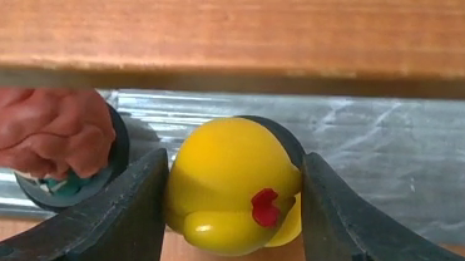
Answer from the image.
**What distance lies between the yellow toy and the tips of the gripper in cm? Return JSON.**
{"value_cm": 2.7}

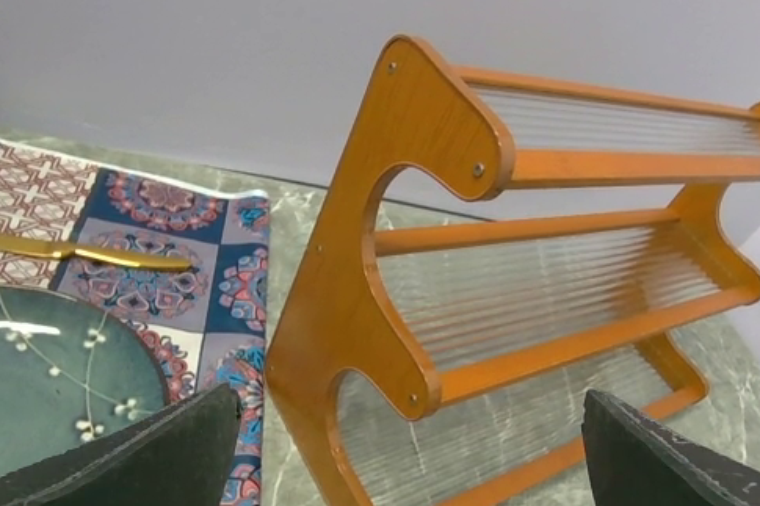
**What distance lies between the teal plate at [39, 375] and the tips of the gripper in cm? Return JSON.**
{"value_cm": 38.8}

